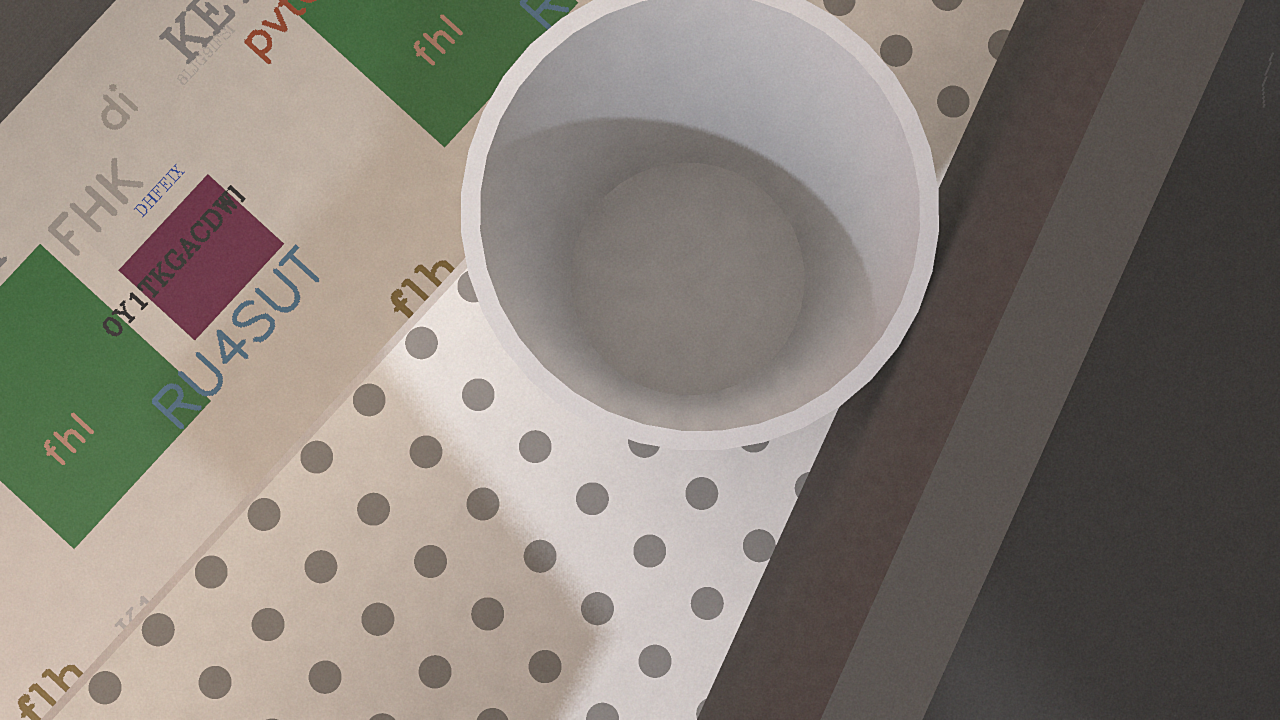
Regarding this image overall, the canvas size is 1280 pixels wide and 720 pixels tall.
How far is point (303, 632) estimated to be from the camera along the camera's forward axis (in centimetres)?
47.1

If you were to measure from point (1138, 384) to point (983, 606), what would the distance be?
0.054 meters

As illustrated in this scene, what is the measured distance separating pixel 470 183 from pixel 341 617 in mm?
131

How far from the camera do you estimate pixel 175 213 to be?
1116mm

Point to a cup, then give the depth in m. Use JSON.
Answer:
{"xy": [699, 217], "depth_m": 0.473}

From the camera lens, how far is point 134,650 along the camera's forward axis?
47.1 centimetres

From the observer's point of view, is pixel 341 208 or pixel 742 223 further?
pixel 341 208

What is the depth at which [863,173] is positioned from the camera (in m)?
0.405

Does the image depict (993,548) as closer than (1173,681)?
Yes

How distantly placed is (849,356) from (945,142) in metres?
0.106

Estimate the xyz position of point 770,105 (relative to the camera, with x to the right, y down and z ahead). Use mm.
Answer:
(23, -45, 422)

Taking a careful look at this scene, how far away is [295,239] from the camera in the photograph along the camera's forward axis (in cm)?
111.6

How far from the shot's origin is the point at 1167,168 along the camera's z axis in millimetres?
256

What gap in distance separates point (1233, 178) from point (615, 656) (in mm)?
156

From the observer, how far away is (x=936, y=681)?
0.826ft

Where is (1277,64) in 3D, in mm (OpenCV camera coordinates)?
(128, -59, 476)

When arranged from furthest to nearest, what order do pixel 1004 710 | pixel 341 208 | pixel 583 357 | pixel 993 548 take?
pixel 341 208
pixel 1004 710
pixel 583 357
pixel 993 548

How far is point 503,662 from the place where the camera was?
1.543ft
